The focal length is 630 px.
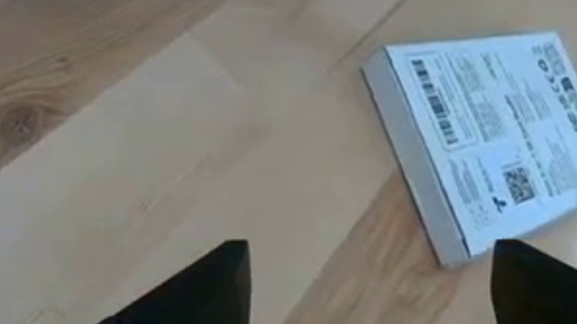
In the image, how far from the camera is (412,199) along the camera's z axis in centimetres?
23.3

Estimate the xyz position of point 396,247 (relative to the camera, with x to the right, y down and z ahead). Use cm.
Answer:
(3.9, 3.1, 22.1)

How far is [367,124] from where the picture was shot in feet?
0.774

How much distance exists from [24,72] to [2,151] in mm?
25

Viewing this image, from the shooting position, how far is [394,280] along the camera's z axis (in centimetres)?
21.5

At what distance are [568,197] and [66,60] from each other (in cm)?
19.8

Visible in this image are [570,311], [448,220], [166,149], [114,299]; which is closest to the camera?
[570,311]

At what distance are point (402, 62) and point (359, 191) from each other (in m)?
0.053

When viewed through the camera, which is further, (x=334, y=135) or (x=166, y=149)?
(x=334, y=135)

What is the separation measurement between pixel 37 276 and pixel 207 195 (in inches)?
2.11

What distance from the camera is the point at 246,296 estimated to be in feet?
0.332

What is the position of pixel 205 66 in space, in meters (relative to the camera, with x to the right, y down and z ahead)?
(-0.027, -0.032, 0.211)

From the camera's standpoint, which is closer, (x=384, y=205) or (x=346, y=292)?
(x=346, y=292)

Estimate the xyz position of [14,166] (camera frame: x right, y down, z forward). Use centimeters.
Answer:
(-7.3, 0.1, 17.0)

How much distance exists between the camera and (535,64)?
0.278 meters

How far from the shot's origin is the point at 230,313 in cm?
9.1

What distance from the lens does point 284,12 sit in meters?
0.237

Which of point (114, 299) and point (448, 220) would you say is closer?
point (114, 299)

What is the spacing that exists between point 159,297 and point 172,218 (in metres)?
0.104

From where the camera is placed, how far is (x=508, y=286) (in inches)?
3.84

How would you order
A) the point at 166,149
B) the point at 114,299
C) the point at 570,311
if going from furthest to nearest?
the point at 166,149, the point at 114,299, the point at 570,311

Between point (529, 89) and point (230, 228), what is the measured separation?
0.153m

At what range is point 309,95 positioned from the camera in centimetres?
22.8
